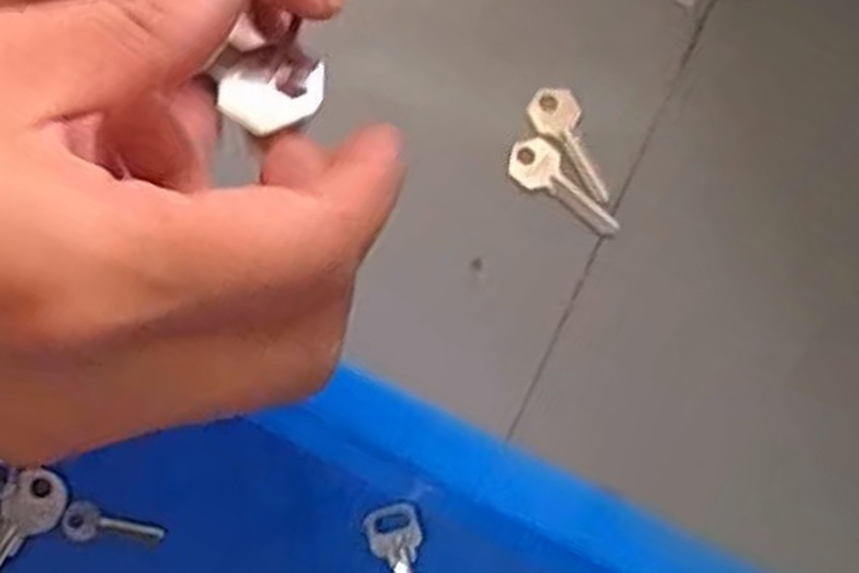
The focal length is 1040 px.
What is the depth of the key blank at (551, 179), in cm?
44.3
